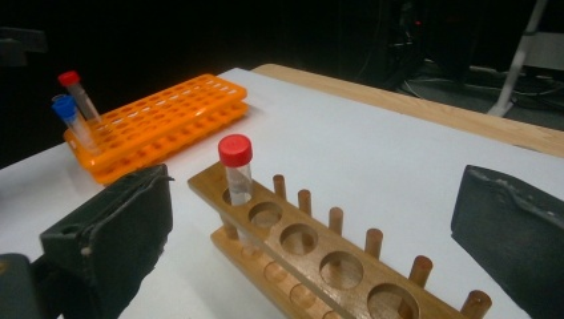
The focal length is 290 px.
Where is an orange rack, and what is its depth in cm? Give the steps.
Location: (165, 113)
Edge pixels: (79, 160), (245, 89)
Apparent size = sqrt((245 - 79)^2 + (160 - 89)^2) = 181 px
Actual size ≈ 23.8 cm
Distance = focal length * actual size / apparent size = 290 * 23.8 / 181 = 38.1 cm
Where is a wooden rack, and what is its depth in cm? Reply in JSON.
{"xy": [313, 259], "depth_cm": 15.9}
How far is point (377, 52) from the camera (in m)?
1.515
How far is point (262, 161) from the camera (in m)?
0.375
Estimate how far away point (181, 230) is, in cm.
29.9
